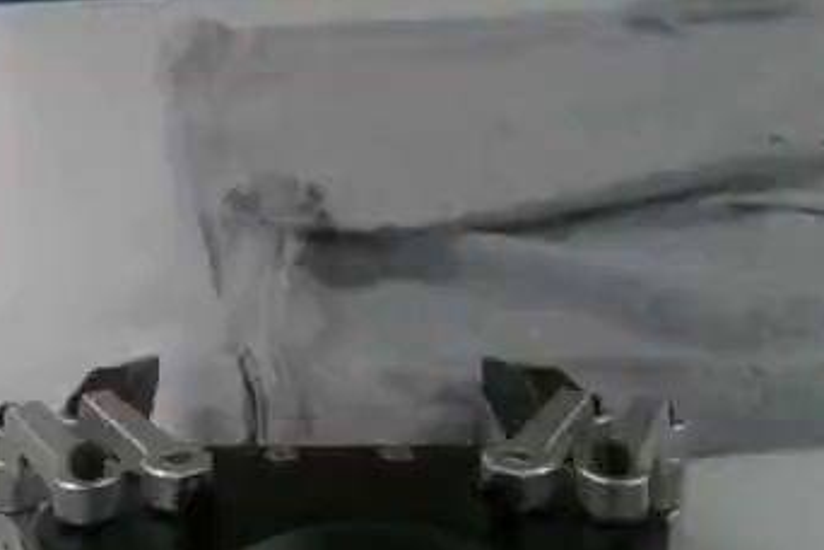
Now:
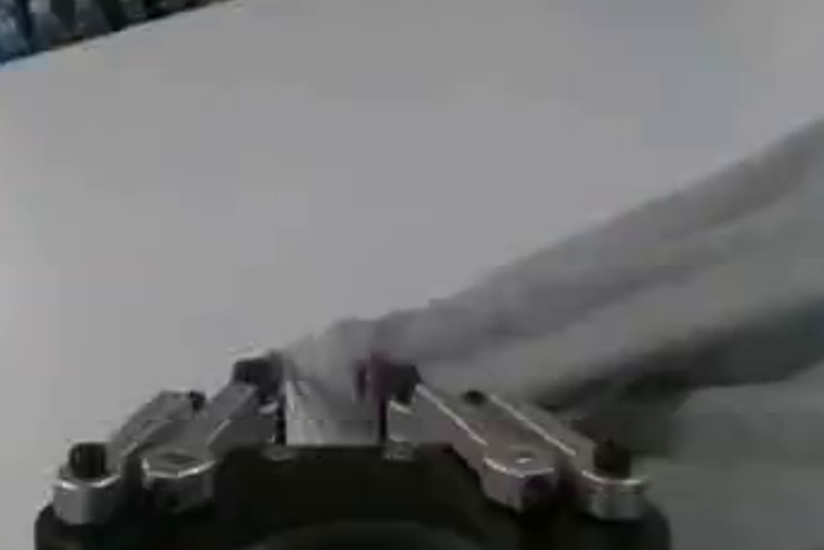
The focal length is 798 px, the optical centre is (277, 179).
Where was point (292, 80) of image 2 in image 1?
[279, 99]
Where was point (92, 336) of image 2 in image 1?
out of view
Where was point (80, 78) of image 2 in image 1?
[41, 39]
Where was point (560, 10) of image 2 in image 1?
[629, 87]
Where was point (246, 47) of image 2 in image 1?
[241, 46]
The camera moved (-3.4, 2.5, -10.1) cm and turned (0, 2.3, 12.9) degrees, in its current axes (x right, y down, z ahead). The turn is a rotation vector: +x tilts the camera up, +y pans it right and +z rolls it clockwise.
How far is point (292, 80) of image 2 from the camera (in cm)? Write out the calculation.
Same point in image 1: (279, 99)
Lens distortion: small
With the camera's turn undone = (279, 99) rotated by (0, -2.3, -12.9) degrees = (229, 104)
Disparity in x = 229 - 292 = -63 px
Pixels from centre = 229 - 277 = -48 px
Depth = (focal length * move right - pixels from centre * move ahead) / disparity = (798 * (-3.4) - (-48) * (-10.1)) / (-63) = (-2713.2 - 484.8) / (-63) = -3198 / (-63) = 50.8 cm
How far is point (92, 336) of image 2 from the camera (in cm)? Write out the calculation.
Same point in image 1: out of view, so can't triangulate
Depth ≈ 34.3 cm
